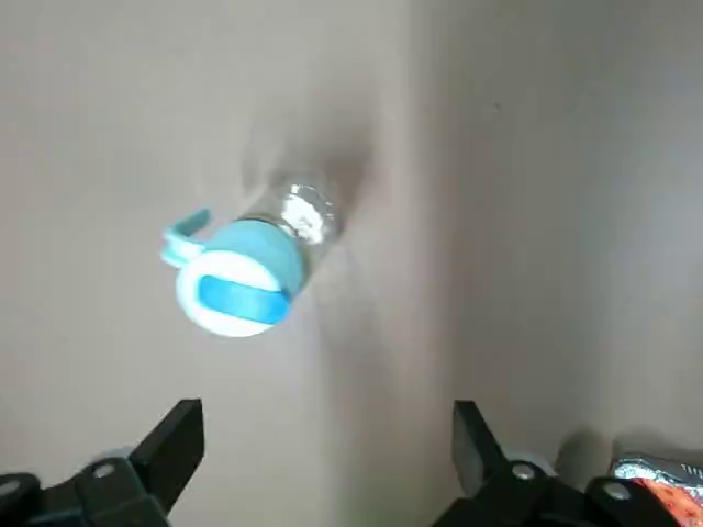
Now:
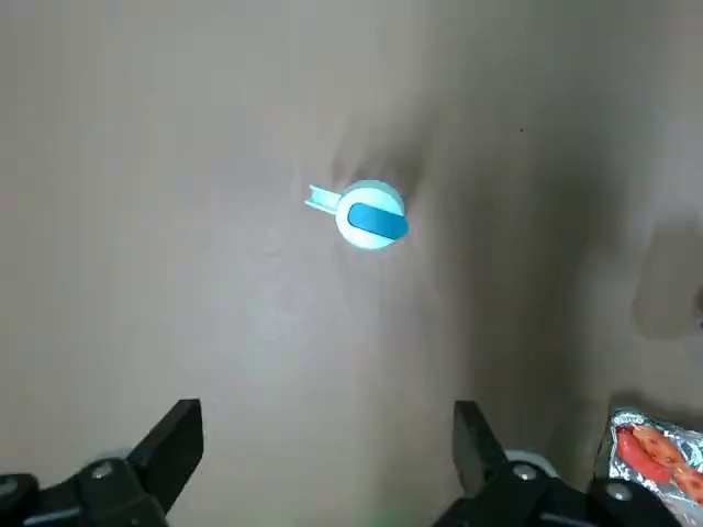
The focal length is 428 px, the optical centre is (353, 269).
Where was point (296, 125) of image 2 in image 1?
[187, 117]
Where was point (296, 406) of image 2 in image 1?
[235, 452]
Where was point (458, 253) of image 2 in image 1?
[416, 274]
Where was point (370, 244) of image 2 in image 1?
[236, 331]
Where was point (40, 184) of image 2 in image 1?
out of view
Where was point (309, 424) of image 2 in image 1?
[252, 470]
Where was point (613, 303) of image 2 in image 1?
[621, 330]
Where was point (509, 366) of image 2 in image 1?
[486, 406]
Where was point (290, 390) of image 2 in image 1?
[226, 435]
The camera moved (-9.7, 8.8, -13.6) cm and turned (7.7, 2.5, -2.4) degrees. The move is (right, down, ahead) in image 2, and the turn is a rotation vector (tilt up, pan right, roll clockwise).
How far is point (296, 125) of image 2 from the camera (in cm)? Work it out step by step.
Match in image 1: (187, 117)
Lens distortion: small
Corrected for the turn = (187, 117) rotated by (-7.7, -2.5, 2.4) degrees = (177, 170)
Shift in x = 177 − 296 = -119 px
Pixels from centre = 177 − 353 = -176 px
Depth = (focal length × move right − pixels from centre × move ahead) ÷ shift = (428 × (-9.7) − (-176) × (-13.6)) ÷ (-119) = (-4151.6 − 2393.6) ÷ (-119) = -6545.2 ÷ (-119) = 55.0 cm
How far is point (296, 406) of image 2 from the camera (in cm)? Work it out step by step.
Match in image 1: (235, 452)
Lens distortion: small
Corrected for the turn = (235, 452) rotated by (-7.7, -2.5, 2.4) degrees = (196, 522)
Shift in y = 522 − 406 = 116 px
Pixels from centre = 522 − 269 = 253 px
Depth = (focal length × move down − pixels from centre × move ahead) ÷ shift = (428 × 8.8 − 253 × (-13.6)) ÷ 116 = (3766.4 − (-3440.8)) ÷ 116 = 7207.2 ÷ 116 = 62.1 cm
